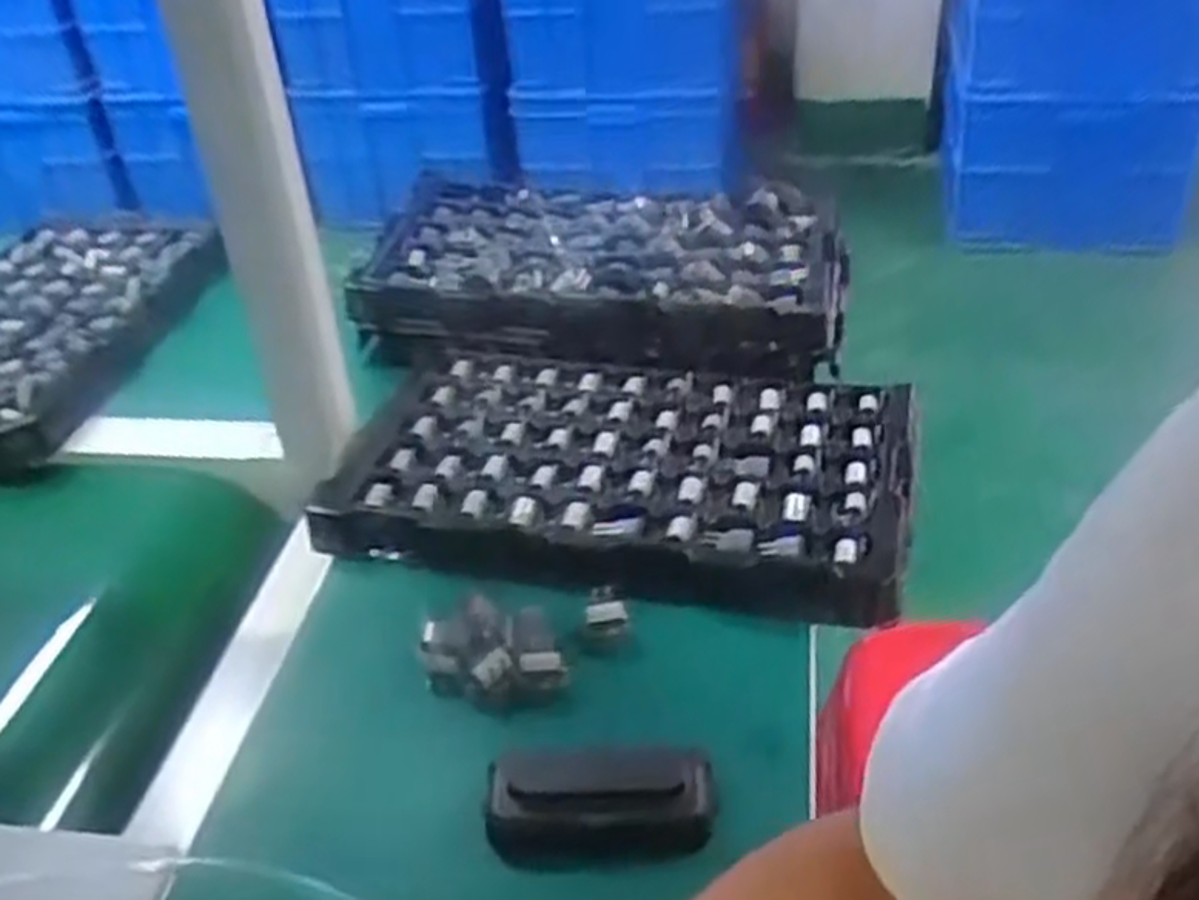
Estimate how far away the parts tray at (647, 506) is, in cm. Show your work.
Edges: (313, 494), (909, 540)
True span ~ 39.3 cm
Span in pixels = sqrt((909 - 313)**2 + (540 - 494)**2) = 598 px
Focal length ~ 1140 px
Distance from the camera = focal length * true span / span in pixels = 1140 * 39.3 / 598 = 74.9 cm
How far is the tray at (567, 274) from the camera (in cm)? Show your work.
Edges: (348, 274), (844, 296)
True span ~ 40.0 cm
Span in pixels = sqrt((844 - 348)**2 + (296 - 274)**2) = 496 px
Distance from the camera = focal length * true span / span in pixels = 1140 * 40.0 / 496 = 91.9 cm
